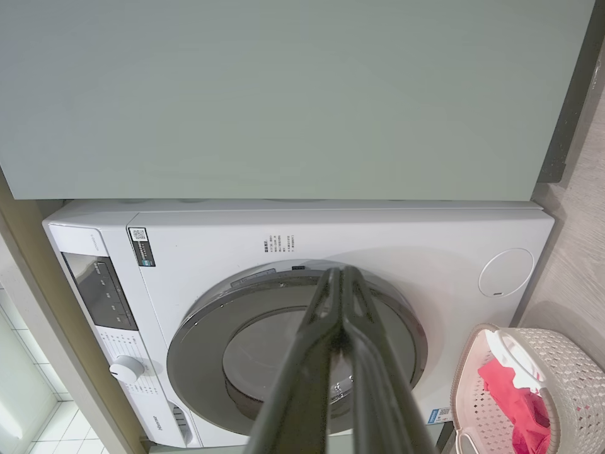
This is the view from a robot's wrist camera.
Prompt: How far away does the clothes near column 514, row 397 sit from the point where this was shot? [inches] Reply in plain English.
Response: The camera is separated from the clothes near column 514, row 397 by 20.0 inches.

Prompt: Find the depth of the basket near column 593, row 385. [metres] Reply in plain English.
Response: The camera sees the basket near column 593, row 385 at a depth of 0.392 metres.

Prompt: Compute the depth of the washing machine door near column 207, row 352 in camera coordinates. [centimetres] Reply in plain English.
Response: The washing machine door near column 207, row 352 appears at a camera distance of 57.4 centimetres.

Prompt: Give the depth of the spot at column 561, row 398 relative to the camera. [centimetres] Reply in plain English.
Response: The camera is separated from the spot at column 561, row 398 by 37.0 centimetres.

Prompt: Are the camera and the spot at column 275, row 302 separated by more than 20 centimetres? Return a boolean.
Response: True

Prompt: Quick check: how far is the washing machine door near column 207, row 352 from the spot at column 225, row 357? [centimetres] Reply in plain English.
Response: The 3D distance between the washing machine door near column 207, row 352 and the spot at column 225, row 357 comes to 5.2 centimetres.

